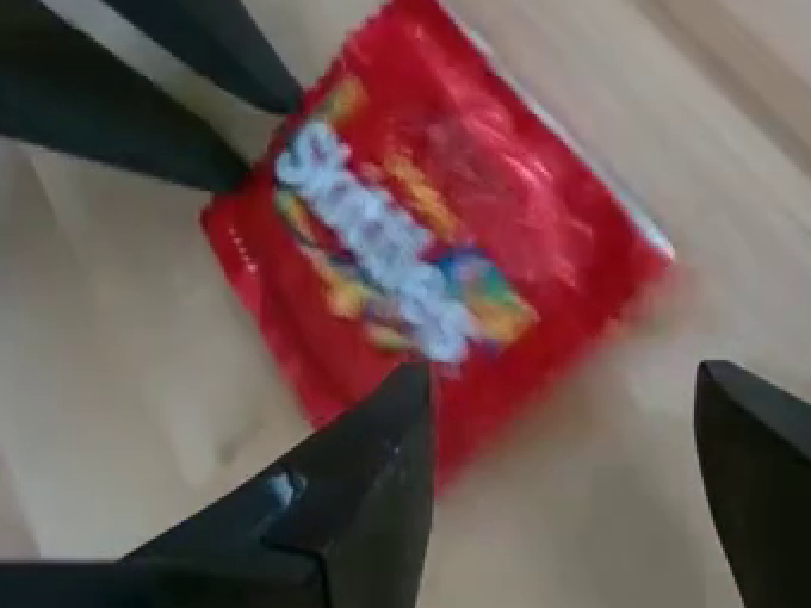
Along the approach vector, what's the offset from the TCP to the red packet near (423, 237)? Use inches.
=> 1.5 in
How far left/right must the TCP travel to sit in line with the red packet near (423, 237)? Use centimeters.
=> 2.6 cm left
